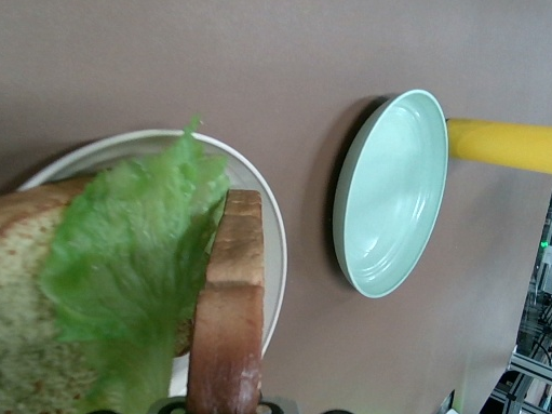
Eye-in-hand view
<question>Estimate the camera's range to the spot at pixel column 101, row 116. Answer in millimeters.</question>
<answer>200 mm</answer>
<question>So how far away from us is the spot at pixel column 175, row 346 in this picture? Answer in millimeters.</question>
<answer>171 mm</answer>
<question>Range to the spot at pixel column 417, row 249? Answer in millimeters.</question>
<answer>475 mm</answer>
<question>How far into the scene is the spot at pixel column 253, row 359, counting from the camera? Answer in millimeters.</question>
<answer>113 mm</answer>
<question>Where along the depth axis is the spot at pixel column 494, row 65, counting from the camera? Answer in millimeters.</question>
<answer>600 mm</answer>
<question>Guess how far the spot at pixel column 79, row 377 is from the lens. Answer in millimeters.</question>
<answer>170 mm</answer>
<question>Estimate the true distance between the spot at pixel column 101, row 116 and the spot at pixel column 494, row 65. Answer in millimeters.</question>
<answer>578 mm</answer>
<question>what is distance of the spot at pixel column 363, row 337 to the camera
Answer in millimeters.</question>
<answer>479 mm</answer>
